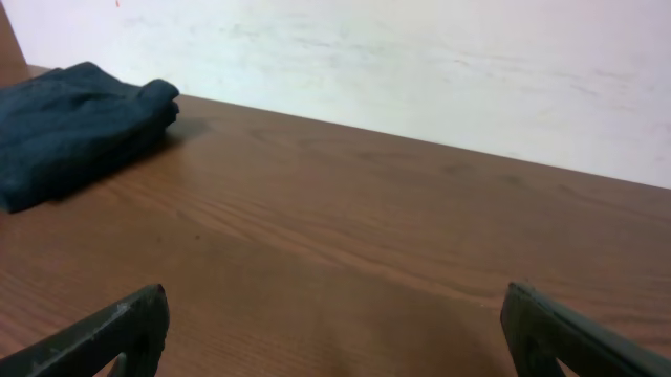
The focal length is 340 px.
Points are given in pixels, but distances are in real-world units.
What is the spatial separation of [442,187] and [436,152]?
4.37 inches

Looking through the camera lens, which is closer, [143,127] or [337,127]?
[143,127]

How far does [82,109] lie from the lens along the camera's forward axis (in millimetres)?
428

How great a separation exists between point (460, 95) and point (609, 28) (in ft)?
0.648

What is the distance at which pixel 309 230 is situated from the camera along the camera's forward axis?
1.256 ft

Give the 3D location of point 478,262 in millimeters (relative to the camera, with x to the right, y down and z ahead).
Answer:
(153, 79, 356)

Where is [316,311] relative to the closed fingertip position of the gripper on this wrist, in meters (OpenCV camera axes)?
(-0.014, 0.073, 0.199)

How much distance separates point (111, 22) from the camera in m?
0.709

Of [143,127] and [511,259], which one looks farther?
[143,127]

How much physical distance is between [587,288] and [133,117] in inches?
22.27

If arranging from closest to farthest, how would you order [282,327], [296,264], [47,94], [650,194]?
[282,327] → [296,264] → [47,94] → [650,194]

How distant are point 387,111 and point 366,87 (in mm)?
56

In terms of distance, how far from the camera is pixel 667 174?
1.644 feet

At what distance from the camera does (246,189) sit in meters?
0.444

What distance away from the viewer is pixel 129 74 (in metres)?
0.761

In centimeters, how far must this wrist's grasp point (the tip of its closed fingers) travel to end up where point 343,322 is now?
20.7

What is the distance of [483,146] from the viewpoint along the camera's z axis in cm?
57.3

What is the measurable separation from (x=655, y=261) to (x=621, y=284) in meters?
0.075

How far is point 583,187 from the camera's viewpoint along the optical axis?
1.639 feet

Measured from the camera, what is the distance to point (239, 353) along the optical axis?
258 mm

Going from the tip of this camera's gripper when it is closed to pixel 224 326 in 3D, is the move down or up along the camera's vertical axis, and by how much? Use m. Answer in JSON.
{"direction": "down", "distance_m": 0.079}

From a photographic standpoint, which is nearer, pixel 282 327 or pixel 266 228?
pixel 282 327

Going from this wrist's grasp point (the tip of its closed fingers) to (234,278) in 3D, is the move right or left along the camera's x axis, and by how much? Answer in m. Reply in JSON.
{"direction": "left", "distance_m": 0.092}

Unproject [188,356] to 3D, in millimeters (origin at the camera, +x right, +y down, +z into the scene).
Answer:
(-108, 127, 253)

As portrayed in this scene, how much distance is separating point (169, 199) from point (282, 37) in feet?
1.166

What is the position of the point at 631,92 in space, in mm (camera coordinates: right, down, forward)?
(413, -131, 465)

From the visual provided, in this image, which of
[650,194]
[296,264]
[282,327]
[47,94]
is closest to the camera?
[282,327]
